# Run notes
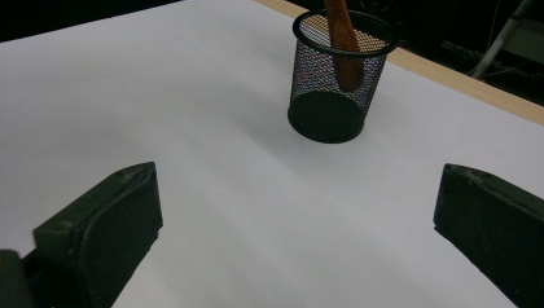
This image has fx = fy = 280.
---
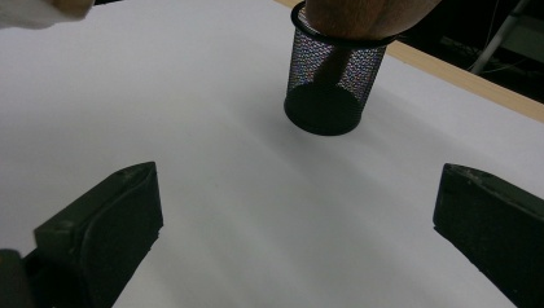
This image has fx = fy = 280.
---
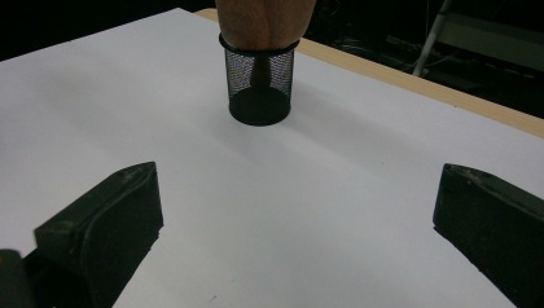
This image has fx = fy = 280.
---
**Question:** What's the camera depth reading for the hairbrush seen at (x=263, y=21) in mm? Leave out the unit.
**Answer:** 236

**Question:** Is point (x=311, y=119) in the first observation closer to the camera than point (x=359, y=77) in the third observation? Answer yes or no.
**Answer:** Yes.

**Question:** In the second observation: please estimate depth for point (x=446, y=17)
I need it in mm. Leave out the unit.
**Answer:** 1361

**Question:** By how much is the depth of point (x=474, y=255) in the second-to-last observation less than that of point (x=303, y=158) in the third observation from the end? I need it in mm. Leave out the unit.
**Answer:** 190

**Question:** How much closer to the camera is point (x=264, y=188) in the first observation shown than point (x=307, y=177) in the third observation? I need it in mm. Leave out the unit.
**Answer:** 55

